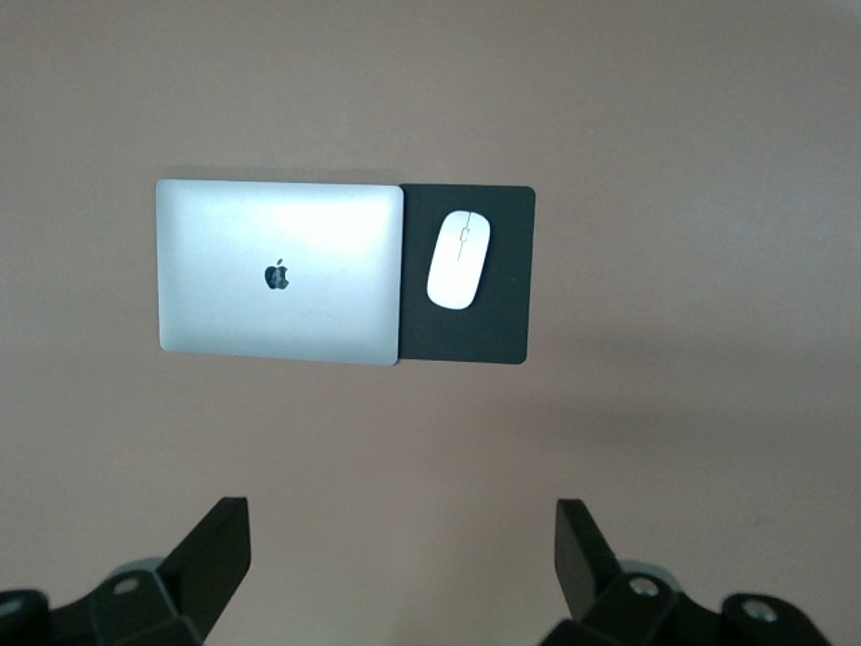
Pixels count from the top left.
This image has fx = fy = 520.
Q1. Which is smaller in real life, the mouse or the laptop lid? Format: JSON
A1. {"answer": "mouse"}

Q2. Taking the laptop lid as the fixed target, in which direction, right or left, must the mouse travel within the frame? Format: JSON
A2. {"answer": "left"}

